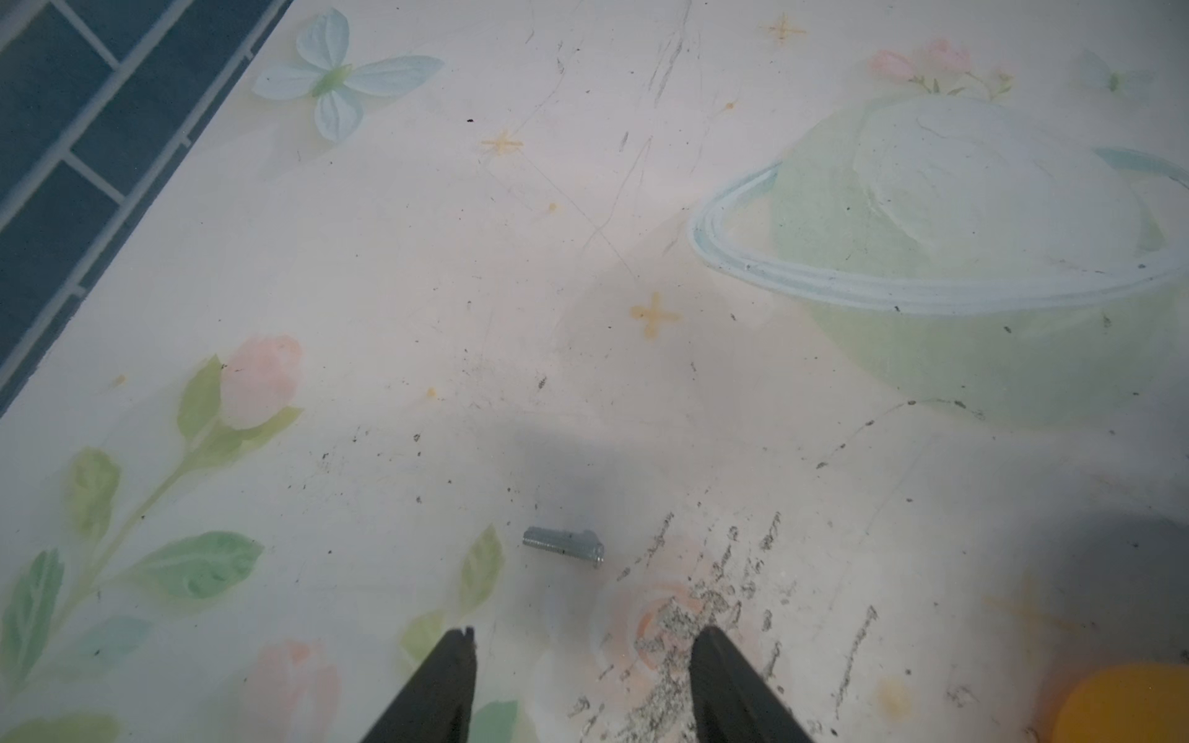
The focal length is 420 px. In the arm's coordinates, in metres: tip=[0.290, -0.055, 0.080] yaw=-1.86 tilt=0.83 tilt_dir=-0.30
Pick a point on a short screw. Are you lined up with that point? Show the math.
Short screw: at (563, 546)
Where the gripper would land, going straight down: (579, 604)
Gap right in the picture ≈ -0.007 m
Gap up in the picture ≈ 0.020 m
Picture right, in the arm's axes = (cos(yaw), sin(yaw)) = (cos(-1.86), sin(-1.86)) = (-0.285, -0.958)
Picture up, in the arm's axes = (-sin(yaw), cos(yaw)) = (0.958, -0.285)
Move = gap right × picture right + gap up × picture up = -0.007 × (-0.285, -0.958) + 0.020 × (0.958, -0.285) = (0.021, 0.001) m
Goal = tip + move = (0.290, -0.055) + (0.021, 0.001) = (0.311, -0.054) m
Length of the move = √(0.021² + 0.001²) = 0.021 m
Lined up (within 0.02 m)? 0.021 ≥ 0.02, so no
